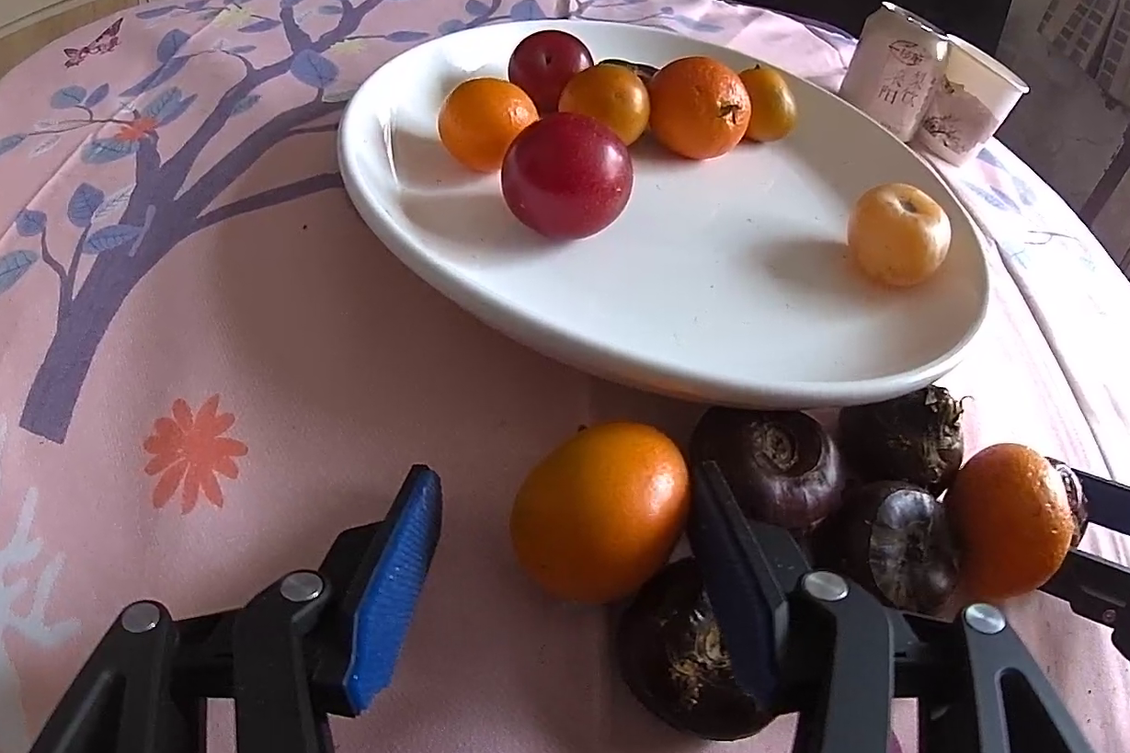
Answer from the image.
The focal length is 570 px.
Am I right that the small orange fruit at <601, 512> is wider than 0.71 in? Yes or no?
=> yes
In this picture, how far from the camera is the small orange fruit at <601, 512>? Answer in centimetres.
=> 9.9 cm
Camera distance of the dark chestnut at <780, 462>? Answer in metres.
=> 0.129 m
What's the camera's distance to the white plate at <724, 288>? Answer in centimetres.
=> 18.2 cm
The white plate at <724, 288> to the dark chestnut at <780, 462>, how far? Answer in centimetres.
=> 7.0 cm
